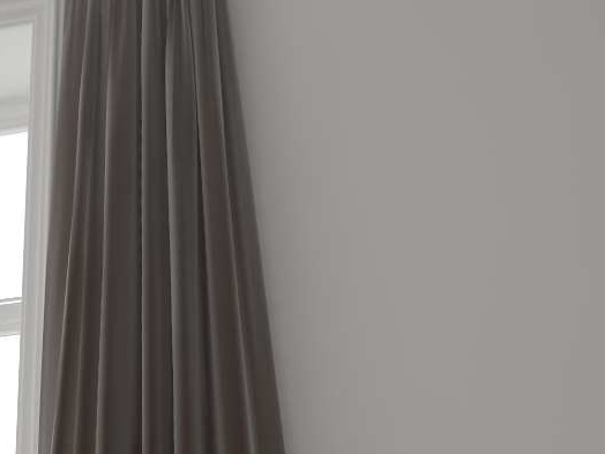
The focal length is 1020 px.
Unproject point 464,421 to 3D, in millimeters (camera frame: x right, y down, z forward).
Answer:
(306, 367, 1937)

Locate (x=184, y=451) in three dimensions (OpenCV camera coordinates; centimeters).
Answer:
(-21, 40, 181)

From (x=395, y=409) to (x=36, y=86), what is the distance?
46.8 inches

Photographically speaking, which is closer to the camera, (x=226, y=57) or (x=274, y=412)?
(x=274, y=412)

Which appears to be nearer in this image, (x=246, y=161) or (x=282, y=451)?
(x=282, y=451)

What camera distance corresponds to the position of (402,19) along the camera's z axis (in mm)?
2378

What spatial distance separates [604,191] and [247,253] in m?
0.73

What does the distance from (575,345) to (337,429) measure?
1.57 ft

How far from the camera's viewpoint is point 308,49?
238cm

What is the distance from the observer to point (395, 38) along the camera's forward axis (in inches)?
92.7

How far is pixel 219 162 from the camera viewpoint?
83.9 inches

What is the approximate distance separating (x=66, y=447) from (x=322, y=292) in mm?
600

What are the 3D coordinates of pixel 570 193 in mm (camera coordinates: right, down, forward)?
(542, -66, 2122)

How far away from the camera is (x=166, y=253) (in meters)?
2.09

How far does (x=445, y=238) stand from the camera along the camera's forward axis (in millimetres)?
2115

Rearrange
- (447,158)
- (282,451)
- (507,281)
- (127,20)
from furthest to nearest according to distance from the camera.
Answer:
1. (127,20)
2. (447,158)
3. (507,281)
4. (282,451)

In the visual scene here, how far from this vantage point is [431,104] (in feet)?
7.42

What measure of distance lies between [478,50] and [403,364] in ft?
2.45

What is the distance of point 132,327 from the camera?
2003 millimetres

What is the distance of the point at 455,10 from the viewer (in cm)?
237

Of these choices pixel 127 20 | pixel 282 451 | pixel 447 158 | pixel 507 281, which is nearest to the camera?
pixel 282 451

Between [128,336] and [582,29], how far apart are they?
1183 mm

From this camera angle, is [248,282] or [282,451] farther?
[248,282]
